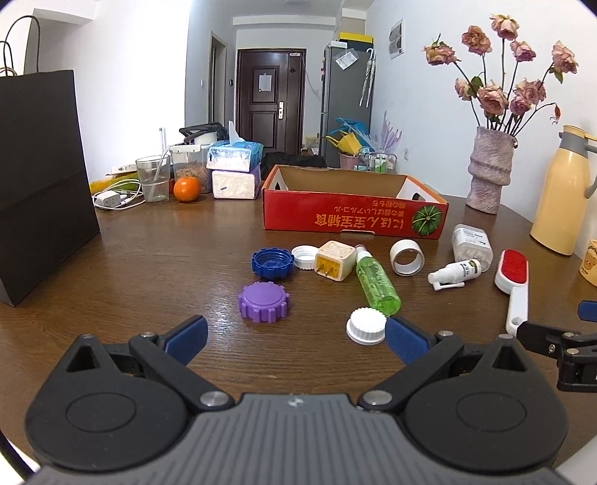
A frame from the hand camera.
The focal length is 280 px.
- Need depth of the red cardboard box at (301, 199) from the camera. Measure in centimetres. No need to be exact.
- Roughly 44 centimetres from the viewpoint.
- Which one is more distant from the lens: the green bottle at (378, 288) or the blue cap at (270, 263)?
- The more distant is the blue cap.
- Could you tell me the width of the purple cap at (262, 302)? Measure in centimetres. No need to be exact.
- Best guess: 5 centimetres.
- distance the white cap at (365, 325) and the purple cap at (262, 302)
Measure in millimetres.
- Just about 104 millimetres.
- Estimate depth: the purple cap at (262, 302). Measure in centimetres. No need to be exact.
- Its depth is about 27 centimetres.
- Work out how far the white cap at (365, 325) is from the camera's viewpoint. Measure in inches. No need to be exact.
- 10 inches, roughly.
